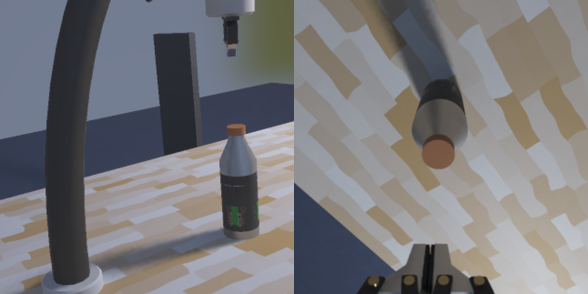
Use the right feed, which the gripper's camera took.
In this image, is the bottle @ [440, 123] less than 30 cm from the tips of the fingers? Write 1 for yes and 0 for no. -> 1
